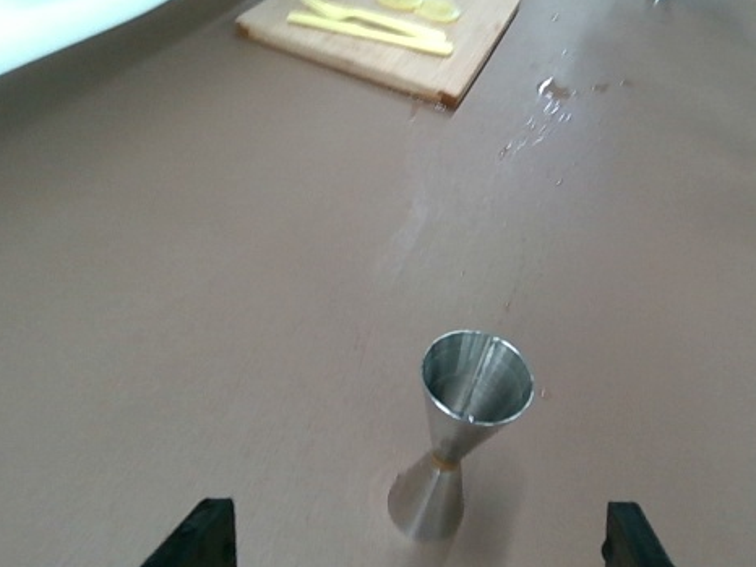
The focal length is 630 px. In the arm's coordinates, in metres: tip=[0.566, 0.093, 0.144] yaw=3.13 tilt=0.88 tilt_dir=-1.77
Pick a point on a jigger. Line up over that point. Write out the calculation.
Jigger: at (477, 381)
Where the gripper would land: below the picture
Offset right in the picture ≈ 0.033 m
Offset up in the picture ≈ 0.092 m
Picture right, in the arm's axes = (cos(yaw), sin(yaw)) = (cos(3.13), sin(3.13)) = (-1.000, 0.012)
Picture up, in the arm's axes = (-sin(yaw), cos(yaw)) = (-0.012, -1.000)
Move = offset right * picture right + offset up * picture up = 0.033 * (-1.000, 0.012) + 0.092 * (-0.012, -1.000) = (-0.034, -0.092) m
Goal = tip + move = (0.566, 0.093) + (-0.034, -0.092) = (0.532, 0.001) m
Distance to move = sqrt((-0.034)^2 + (-0.092)^2) = 0.098 m
Lined up before moving (within 0.02 m)? 0.098 >= 0.02, so no
